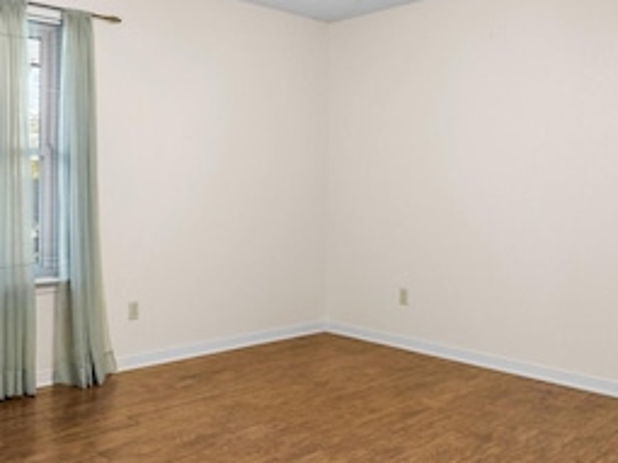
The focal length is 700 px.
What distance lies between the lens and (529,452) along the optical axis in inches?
130

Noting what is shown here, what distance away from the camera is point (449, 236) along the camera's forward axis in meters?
5.01

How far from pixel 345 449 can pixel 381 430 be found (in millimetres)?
338

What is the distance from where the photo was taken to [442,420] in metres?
3.70

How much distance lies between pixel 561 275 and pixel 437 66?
1.68 m

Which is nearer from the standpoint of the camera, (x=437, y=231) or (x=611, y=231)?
(x=611, y=231)

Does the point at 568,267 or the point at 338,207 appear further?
the point at 338,207

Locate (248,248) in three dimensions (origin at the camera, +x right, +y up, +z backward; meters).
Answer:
(-0.47, -0.12, -5.27)

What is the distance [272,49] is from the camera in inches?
209

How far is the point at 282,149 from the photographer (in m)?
5.45

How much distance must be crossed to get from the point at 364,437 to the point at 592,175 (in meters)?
2.12

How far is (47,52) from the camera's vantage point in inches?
162

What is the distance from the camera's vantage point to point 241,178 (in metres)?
5.18

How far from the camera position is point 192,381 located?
429 centimetres

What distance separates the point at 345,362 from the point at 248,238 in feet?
3.84

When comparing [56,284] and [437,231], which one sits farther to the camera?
[437,231]

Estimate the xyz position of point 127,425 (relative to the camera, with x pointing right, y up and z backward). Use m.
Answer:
(-0.91, -0.96, -3.50)

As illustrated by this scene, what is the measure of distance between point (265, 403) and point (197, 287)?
1307mm

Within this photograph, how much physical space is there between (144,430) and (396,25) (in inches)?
135

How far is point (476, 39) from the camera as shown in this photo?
187 inches

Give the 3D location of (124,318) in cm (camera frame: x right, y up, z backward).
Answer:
(-121, -56, -454)
